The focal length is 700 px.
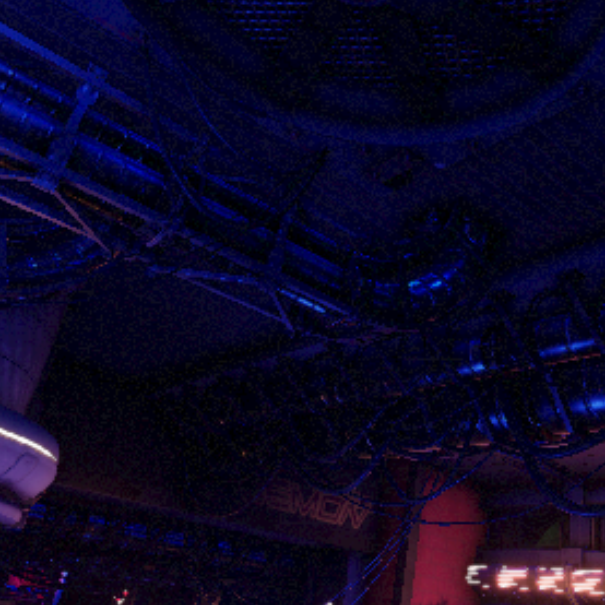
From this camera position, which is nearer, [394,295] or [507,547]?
[394,295]

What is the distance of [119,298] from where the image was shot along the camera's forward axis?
1738 centimetres

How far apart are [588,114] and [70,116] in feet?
19.5

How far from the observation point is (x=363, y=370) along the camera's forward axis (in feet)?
54.3

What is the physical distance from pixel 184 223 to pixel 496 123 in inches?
140

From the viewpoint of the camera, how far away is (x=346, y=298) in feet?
29.3

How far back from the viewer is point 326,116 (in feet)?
26.4

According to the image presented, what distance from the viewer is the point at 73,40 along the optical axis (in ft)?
30.4

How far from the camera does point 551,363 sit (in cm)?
1259

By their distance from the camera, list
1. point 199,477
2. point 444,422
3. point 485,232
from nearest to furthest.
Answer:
1. point 485,232
2. point 444,422
3. point 199,477

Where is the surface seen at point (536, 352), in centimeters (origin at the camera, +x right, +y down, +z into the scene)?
(438, 92, 1253)

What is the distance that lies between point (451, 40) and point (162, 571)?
78.6 feet

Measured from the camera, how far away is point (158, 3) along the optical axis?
7.13 metres

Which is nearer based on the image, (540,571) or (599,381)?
(599,381)

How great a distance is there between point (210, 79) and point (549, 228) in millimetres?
6010

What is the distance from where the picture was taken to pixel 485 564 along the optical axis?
27.8 metres

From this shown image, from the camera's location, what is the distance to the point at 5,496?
14771 millimetres

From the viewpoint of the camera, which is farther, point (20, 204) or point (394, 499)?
point (394, 499)

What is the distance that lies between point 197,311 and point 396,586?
1455 centimetres

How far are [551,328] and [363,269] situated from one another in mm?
4546

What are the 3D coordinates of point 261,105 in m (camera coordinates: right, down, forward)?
(-0.41, -2.21, 7.84)

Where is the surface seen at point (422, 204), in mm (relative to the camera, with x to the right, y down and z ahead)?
(1971, -1597, 10942)

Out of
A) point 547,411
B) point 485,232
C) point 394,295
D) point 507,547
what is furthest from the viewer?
point 507,547
